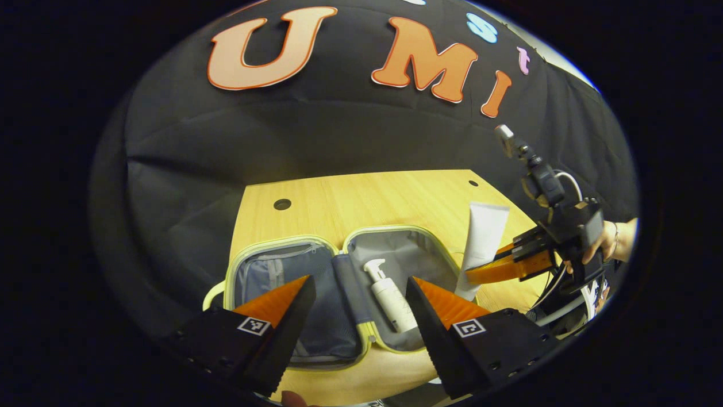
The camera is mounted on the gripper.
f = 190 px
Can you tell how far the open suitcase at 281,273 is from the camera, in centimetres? 31.8 centimetres
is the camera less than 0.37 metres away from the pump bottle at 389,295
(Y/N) Y
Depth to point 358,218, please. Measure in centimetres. 54.1 centimetres
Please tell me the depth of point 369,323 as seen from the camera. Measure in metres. 0.230 metres
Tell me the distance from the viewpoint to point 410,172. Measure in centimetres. 78.6 centimetres
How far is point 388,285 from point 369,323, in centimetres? 10.0 centimetres
